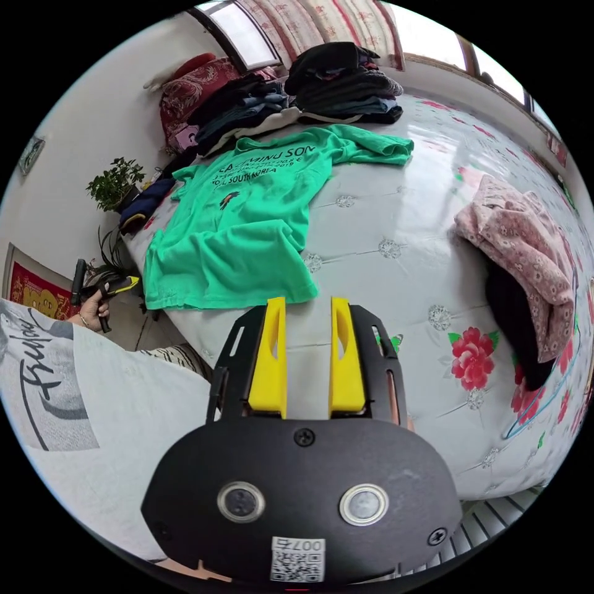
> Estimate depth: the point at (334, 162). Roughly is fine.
about 33 cm
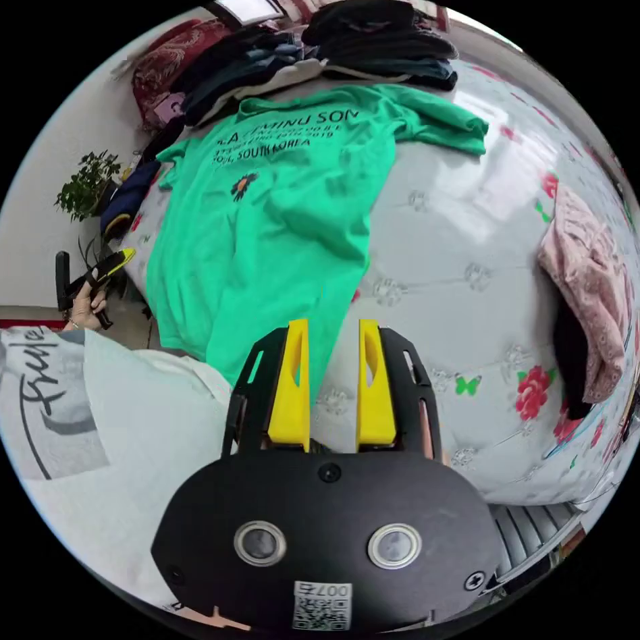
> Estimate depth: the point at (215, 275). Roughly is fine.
about 31 cm
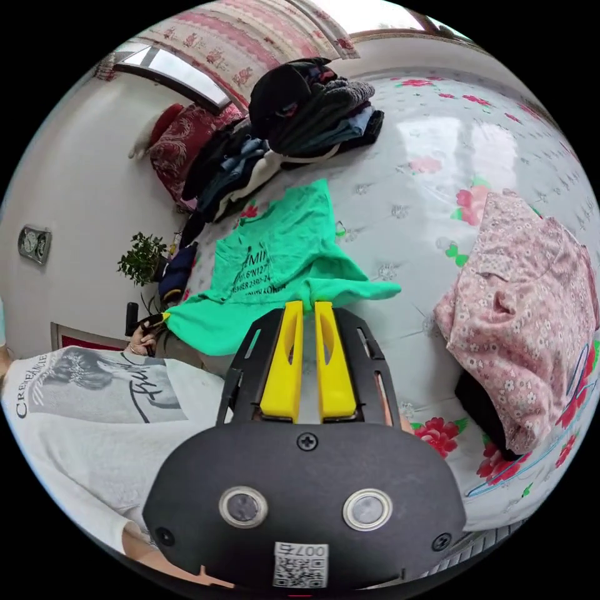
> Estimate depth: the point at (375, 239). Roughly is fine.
about 30 cm
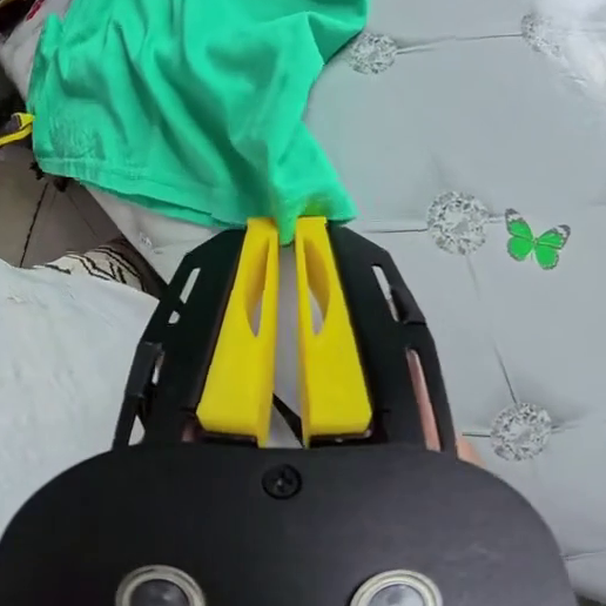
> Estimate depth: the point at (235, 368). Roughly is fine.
about 7 cm
